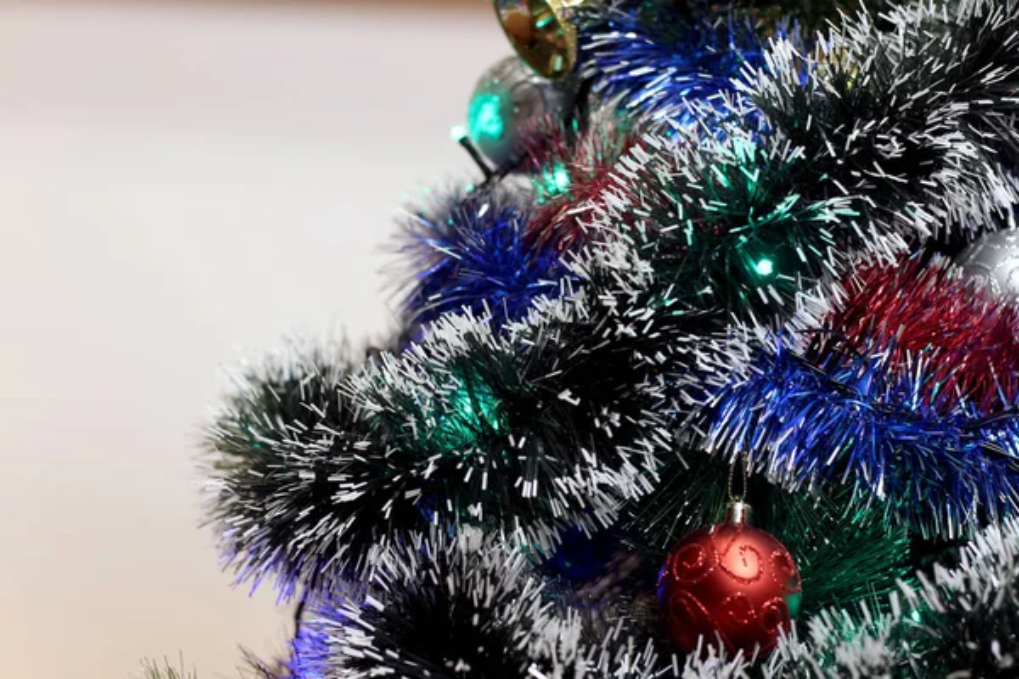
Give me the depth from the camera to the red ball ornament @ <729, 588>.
Maybe 48.5 centimetres.

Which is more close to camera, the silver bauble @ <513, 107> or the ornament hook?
The nearer one is the ornament hook.

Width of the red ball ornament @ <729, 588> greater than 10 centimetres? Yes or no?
no

